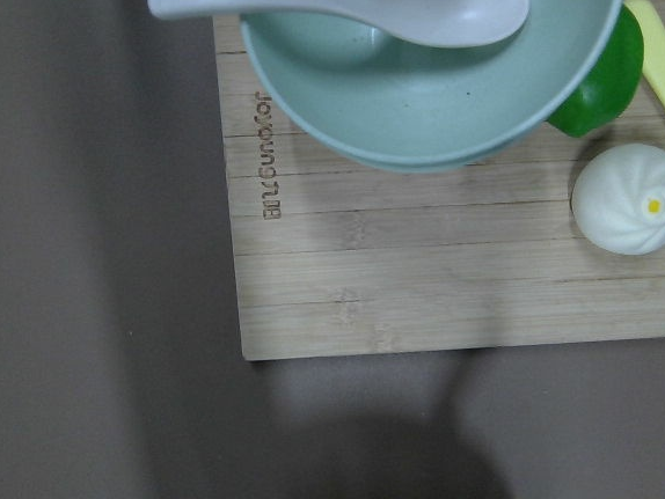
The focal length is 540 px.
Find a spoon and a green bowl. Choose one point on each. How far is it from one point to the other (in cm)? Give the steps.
Spoon: at (466, 4), depth ≈ 22.7 cm
Green bowl: at (400, 105), depth ≈ 23.7 cm
Difference across the image ≈ 4.9 cm
Depth difference = 23.7 - 22.7 = 1.0 cm
Straight-line distance = sqrt(difference across the image^2 + depth difference^2) = sqrt(4.9^2 + 1.0^2) = 5.0 cm
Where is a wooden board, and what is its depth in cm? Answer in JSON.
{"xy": [371, 261], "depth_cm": 30.8}
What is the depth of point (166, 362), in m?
0.326
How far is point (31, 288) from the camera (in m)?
0.320
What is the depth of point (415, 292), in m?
0.311
